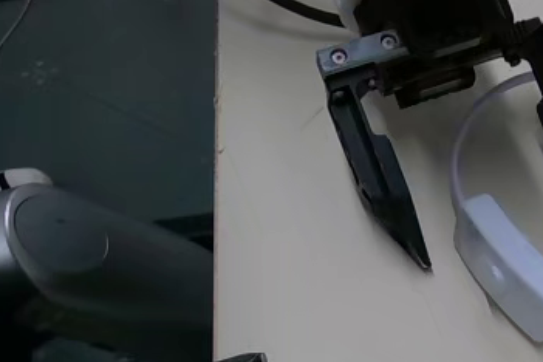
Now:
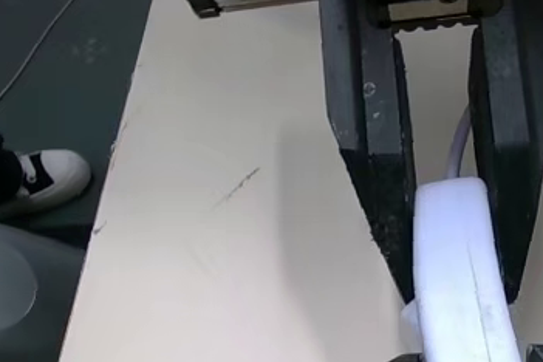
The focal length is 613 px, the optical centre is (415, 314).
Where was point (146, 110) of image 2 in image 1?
[235, 75]
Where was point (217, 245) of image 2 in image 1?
[306, 156]
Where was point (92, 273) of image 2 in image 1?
[224, 177]
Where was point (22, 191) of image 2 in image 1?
out of view
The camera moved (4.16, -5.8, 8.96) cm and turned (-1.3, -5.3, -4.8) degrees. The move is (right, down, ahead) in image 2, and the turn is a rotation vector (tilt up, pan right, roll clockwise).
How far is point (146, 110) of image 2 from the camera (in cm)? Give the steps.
In image 1: (235, 75)
Lens distortion: small
Without the rotation = (235, 75) rotated by (1.3, 5.3, 4.8) degrees = (314, 52)
Disparity in x = 314 − 146 = 168 px
Pixels from centre = 314 − 415 = -101 px
Depth = (focal length × move right − pixels from centre × move ahead) / disparity = (613 × 4.16 − (-101) × 8.96) / 168 = (2550.08 − (-904.96)) / 168 = 3455.04 / 168 = 20.6 cm
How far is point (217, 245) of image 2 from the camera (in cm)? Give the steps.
In image 1: (306, 156)
Lens distortion: small
Without the rotation = (306, 156) rotated by (1.3, 5.3, 4.8) degrees = (377, 137)
Disparity in x = 377 − 217 = 160 px
Pixels from centre = 377 − 415 = -38 px
Depth = (focal length × move right − pixels from centre × move ahead) / disparity = (613 × 4.16 − (-38) × 8.96) / 160 = (2550.08 − (-340.48)) / 160 = 2890.56 / 160 = 18.1 cm
